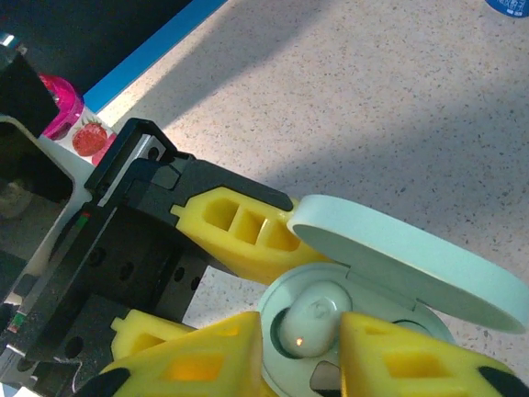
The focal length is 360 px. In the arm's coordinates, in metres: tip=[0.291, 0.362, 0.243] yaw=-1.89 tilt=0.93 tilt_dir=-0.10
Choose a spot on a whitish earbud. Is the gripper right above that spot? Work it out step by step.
Whitish earbud: at (312, 319)
Where the gripper would land: (304, 331)
Error right in the picture: about 0.003 m
Error up in the picture: about 0.003 m
Picture right, in the arm's axes = (cos(yaw), sin(yaw)) = (cos(-1.89), sin(-1.89)) = (-0.314, -0.949)
Picture up, in the arm's axes = (-sin(yaw), cos(yaw)) = (0.949, -0.314)
Move = error right * picture right + error up * picture up = 0.003 * (-0.314, -0.949) + 0.003 * (0.949, -0.314) = (0.002, -0.004) m
Goal = tip + move = (0.291, 0.362) + (0.002, -0.004) = (0.293, 0.358) m
Length of the move = sqrt(0.002^2 + (-0.004)^2) = 0.004 m
Lined up (within 0.02 m)? 0.004 < 0.02, so yes
